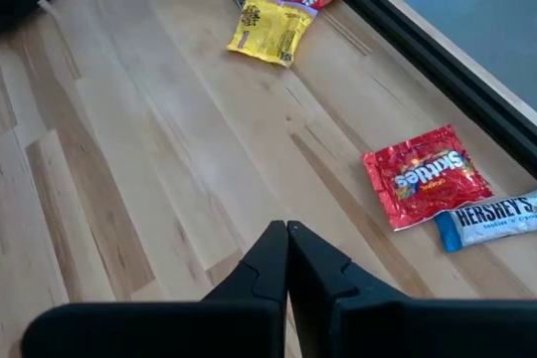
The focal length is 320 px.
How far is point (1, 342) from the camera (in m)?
0.310
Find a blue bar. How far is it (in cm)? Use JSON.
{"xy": [501, 218], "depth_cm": 24.2}
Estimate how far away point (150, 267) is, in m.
0.304
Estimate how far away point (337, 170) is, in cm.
29.7
